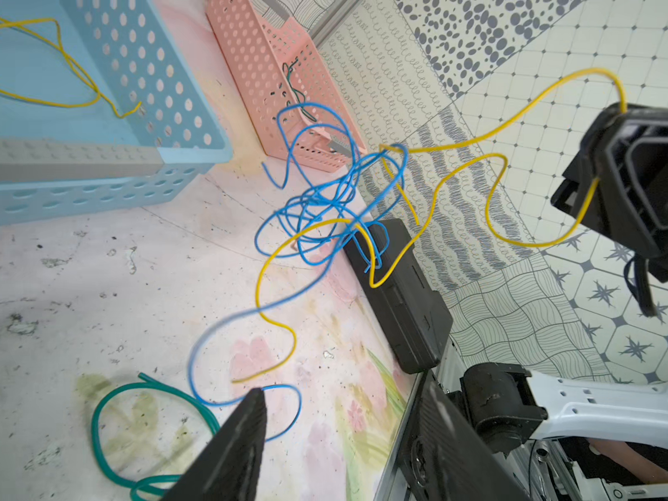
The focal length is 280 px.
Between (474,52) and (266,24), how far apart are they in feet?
1.380

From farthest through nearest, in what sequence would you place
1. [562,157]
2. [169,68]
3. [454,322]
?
[454,322], [562,157], [169,68]

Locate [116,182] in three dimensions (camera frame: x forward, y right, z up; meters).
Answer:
(0.176, -0.132, 0.039)

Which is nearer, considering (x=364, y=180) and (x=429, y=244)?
(x=429, y=244)

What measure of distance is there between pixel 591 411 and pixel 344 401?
292 mm

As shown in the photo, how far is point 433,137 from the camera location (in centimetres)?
63.3

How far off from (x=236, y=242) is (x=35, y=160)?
0.182 m

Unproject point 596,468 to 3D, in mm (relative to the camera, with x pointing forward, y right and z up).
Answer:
(1038, 990, -766)

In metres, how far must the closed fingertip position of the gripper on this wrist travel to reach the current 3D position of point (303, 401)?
0.205

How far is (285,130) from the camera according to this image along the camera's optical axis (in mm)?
385

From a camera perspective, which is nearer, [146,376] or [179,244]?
[146,376]

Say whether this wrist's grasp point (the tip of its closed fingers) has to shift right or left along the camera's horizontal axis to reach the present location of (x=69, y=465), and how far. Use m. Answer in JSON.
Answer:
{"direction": "left", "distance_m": 0.138}

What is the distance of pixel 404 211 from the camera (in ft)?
2.284

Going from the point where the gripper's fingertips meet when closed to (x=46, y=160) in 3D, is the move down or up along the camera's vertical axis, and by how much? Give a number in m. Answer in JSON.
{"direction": "up", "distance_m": 0.084}

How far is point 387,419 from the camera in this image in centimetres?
36.5

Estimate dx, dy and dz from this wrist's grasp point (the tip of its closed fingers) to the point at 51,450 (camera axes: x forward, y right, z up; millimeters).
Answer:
(52, -144, -45)

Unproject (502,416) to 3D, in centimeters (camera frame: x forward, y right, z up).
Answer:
(31.8, 19.3, -17.7)

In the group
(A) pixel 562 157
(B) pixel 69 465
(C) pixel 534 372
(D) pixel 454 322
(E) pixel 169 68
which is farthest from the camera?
(D) pixel 454 322

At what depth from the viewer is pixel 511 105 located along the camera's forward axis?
0.552m

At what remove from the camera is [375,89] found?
680 mm

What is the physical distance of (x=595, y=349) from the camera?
0.560 meters

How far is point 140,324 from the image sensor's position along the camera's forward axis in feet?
0.656

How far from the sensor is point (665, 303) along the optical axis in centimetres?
49.7

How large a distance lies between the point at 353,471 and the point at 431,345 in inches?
7.87

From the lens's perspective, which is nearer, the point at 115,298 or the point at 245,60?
the point at 115,298

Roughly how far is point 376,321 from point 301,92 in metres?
0.426

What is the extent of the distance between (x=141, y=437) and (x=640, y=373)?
0.810m
